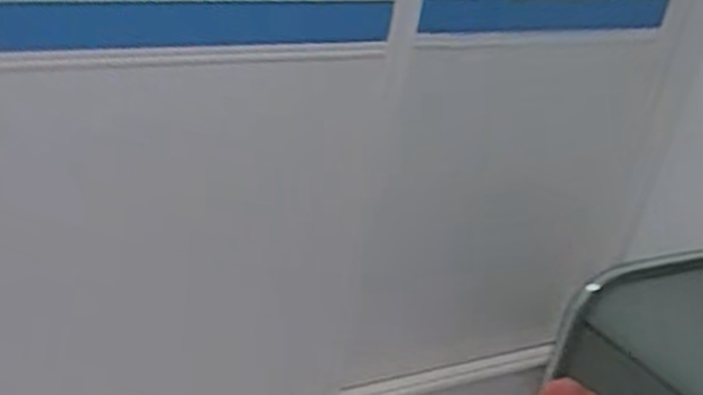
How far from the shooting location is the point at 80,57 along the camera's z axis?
1.519 m

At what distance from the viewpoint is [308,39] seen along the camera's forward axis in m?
1.728

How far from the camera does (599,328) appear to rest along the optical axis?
6.196 ft

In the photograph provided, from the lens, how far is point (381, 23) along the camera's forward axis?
165.2 cm

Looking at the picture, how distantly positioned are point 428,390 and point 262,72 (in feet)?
2.833

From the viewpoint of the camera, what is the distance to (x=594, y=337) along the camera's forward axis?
1888 millimetres

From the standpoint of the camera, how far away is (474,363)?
213.3 centimetres

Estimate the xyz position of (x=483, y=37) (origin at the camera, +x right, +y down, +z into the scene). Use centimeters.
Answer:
(26.4, -32.5, 188.5)

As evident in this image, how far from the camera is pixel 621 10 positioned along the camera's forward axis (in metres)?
1.895

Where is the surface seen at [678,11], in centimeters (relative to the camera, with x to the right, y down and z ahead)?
(57.3, -32.8, 168.9)

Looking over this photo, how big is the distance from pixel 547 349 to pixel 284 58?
931 millimetres

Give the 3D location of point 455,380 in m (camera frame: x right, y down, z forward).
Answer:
(0.243, 0.437, 2.139)

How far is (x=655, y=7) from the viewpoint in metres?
1.855

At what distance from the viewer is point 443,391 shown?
2.084 m
